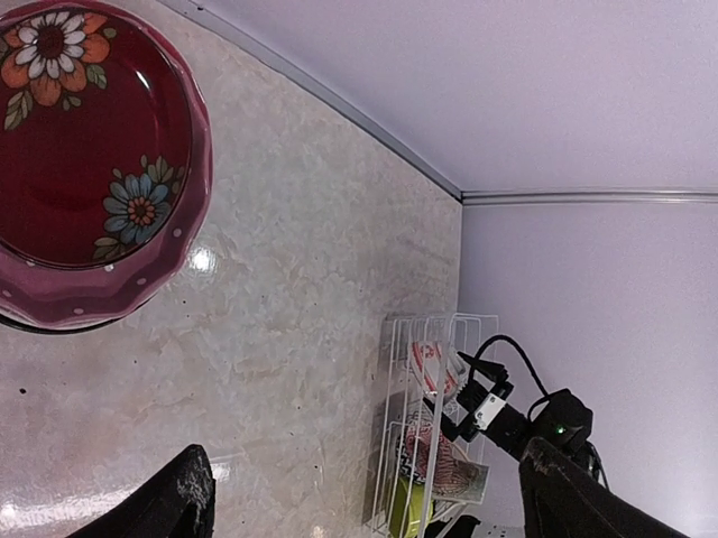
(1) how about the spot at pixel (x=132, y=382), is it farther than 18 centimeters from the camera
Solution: Yes.
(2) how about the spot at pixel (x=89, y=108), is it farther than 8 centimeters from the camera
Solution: Yes.
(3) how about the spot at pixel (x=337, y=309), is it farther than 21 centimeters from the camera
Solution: Yes.
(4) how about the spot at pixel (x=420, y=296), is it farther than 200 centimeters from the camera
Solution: No.
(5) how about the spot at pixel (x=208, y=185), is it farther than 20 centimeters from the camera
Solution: Yes.
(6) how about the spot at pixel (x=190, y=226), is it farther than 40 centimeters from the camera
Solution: No.
